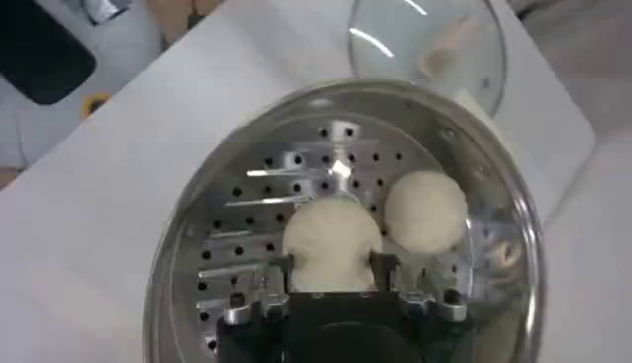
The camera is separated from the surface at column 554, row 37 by 82.6 centimeters.
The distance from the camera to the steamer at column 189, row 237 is 23.6 centimeters.
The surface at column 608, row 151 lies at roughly 58.9 centimeters from the camera.
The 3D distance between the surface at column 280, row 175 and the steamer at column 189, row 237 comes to 8.5 centimeters.
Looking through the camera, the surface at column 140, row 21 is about 85.0 centimeters away.
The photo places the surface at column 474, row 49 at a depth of 52.7 centimeters.
